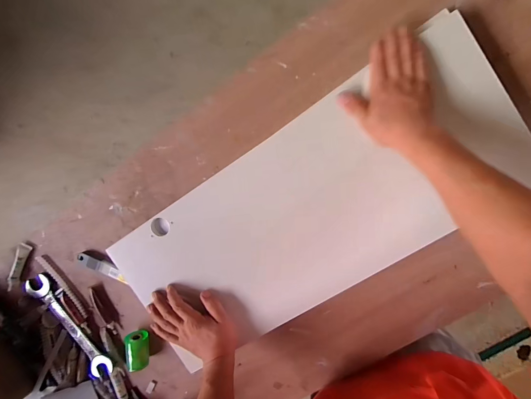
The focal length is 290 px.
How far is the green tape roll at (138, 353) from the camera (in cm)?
58.8
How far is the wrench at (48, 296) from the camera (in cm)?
60.5
